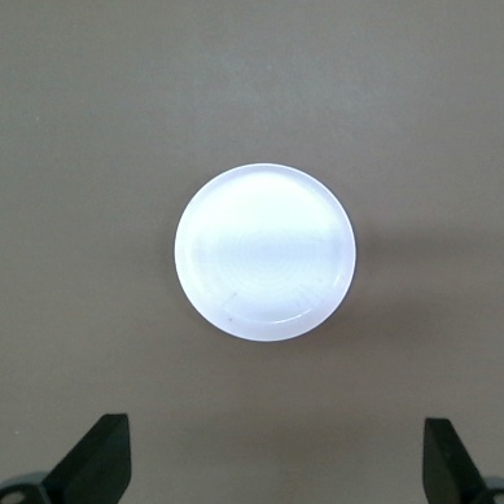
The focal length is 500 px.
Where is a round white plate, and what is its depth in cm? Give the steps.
Location: (266, 252)
Opposite edges: (175, 252), (355, 252)
Span in pixels = 355 − 175 = 180 px
Real span ≈ 18.4 cm
Distance = focal length × real span ÷ span in pixels = 500 × 18.4 ÷ 180 = 51.1 cm
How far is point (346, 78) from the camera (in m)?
0.505
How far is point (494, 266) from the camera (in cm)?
53.5
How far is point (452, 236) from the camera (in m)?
0.530
